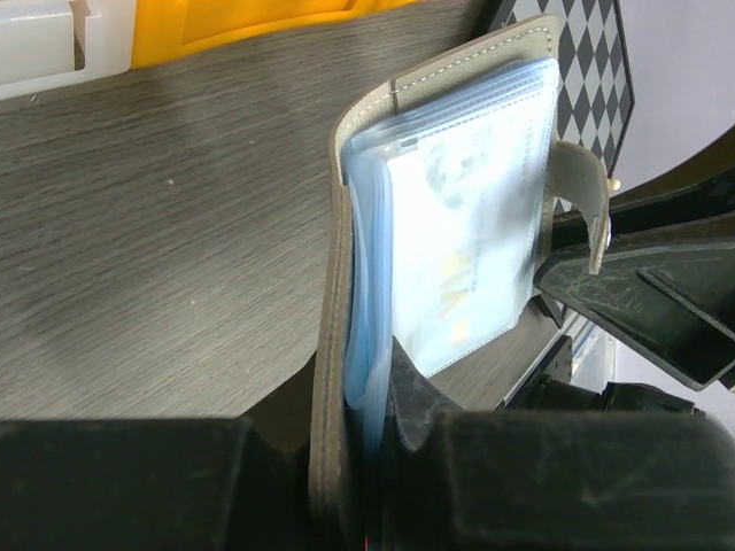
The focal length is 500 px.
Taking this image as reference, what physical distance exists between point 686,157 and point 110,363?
0.67 meters

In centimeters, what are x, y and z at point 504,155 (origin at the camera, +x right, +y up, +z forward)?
(3.7, 3.3, 13.5)

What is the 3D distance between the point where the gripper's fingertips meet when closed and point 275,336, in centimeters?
12.0

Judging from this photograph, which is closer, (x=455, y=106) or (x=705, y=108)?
(x=455, y=106)

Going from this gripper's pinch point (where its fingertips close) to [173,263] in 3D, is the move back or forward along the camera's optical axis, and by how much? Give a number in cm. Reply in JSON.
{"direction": "forward", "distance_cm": 6.2}

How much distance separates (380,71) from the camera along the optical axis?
28.8 cm

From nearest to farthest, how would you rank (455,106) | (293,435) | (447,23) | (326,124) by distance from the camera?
(293,435) < (455,106) < (326,124) < (447,23)

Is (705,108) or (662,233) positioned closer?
(662,233)

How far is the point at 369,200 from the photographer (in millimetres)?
116

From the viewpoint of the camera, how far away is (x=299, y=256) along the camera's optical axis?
26.4 cm

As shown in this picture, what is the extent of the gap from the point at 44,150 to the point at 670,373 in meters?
0.24

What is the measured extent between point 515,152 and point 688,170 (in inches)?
4.07

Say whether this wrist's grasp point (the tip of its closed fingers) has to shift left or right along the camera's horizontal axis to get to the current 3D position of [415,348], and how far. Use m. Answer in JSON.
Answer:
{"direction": "right", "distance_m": 0.018}

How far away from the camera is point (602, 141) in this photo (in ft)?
1.76

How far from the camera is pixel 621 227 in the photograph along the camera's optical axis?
19.1 centimetres

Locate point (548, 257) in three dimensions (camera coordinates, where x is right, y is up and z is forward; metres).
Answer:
(0.062, 0.006, 0.170)

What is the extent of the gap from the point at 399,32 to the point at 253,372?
21.4 centimetres

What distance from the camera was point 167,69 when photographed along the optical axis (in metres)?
0.20

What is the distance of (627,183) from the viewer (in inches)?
25.98

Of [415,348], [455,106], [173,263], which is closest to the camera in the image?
[455,106]

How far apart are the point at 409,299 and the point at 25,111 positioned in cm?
14.1

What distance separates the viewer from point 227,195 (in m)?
0.23

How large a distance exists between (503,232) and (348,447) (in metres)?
0.10

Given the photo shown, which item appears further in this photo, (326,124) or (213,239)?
(326,124)

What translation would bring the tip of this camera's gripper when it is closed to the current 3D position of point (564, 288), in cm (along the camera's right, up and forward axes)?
(7.1, 1.4, 2.3)

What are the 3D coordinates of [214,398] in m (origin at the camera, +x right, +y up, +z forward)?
(-0.073, -0.059, 0.237)

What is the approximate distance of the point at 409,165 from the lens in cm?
12.2
